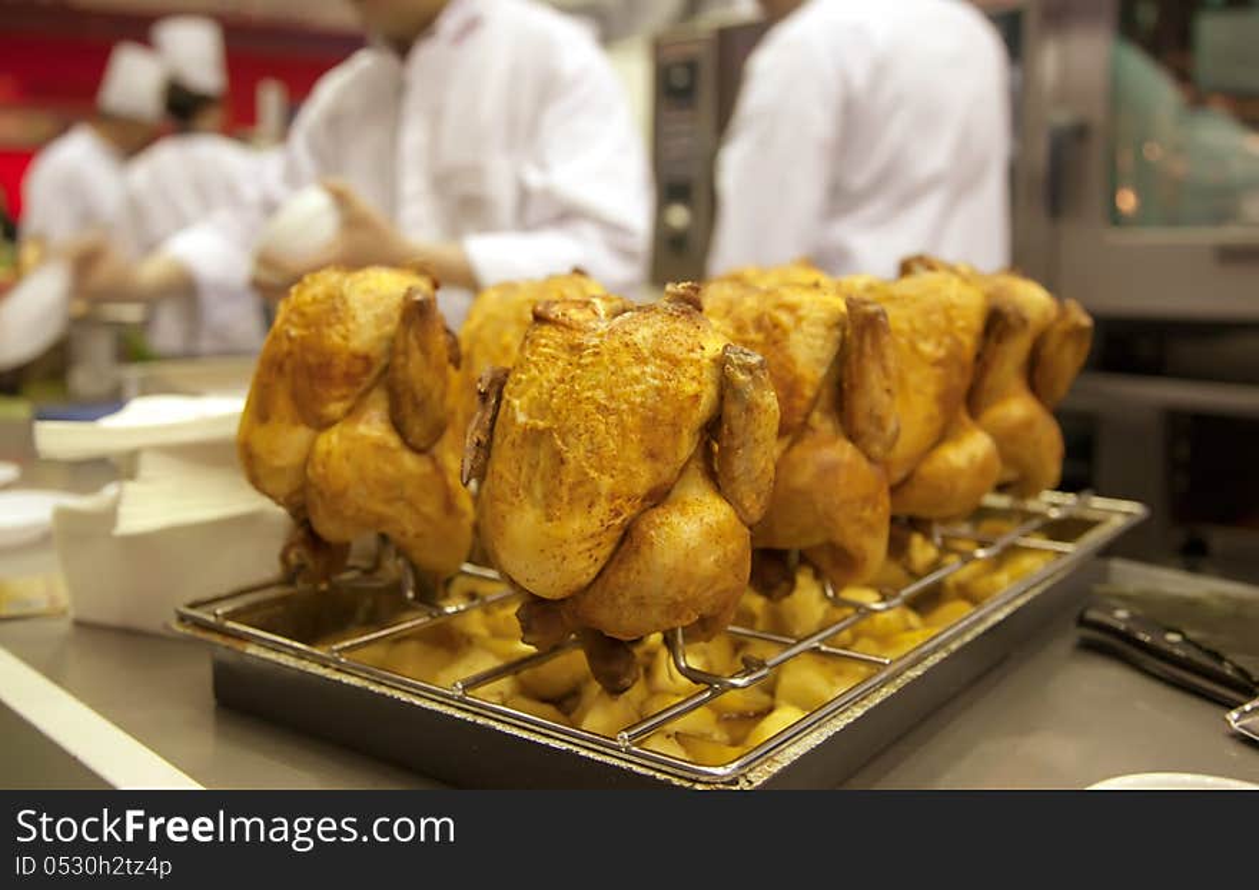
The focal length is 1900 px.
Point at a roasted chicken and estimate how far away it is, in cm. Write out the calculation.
Pixel: (623, 474)
Opposite edges: (608, 688), (637, 308)
Size in pixels = √((637 − 608)² + (688 − 308)²) = 381 px
Physical size ≈ 22.7 cm
Distance = focal length × physical size ÷ size in pixels = 1900 × 22.7 ÷ 381 = 113.2 cm
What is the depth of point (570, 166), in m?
2.208
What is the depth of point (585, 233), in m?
2.219
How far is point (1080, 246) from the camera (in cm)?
244.1
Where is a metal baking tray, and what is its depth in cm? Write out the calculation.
Pixel: (534, 750)
Opposite edges: (219, 700), (1085, 593)
Size in pixels = √((1085 − 219)² + (700 − 593)²) = 873 px
Physical size ≈ 55.0 cm
Distance = focal length × physical size ÷ size in pixels = 1900 × 55.0 ÷ 873 = 119.7 cm
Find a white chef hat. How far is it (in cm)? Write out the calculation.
Pixel: (192, 52)
Opposite edges: (166, 17), (222, 93)
Size in pixels = √((222 − 166)² + (93 − 17)²) = 94 px
Physical size ≈ 20.0 cm
Distance = focal length × physical size ÷ size in pixels = 1900 × 20.0 ÷ 94 = 404.3 cm
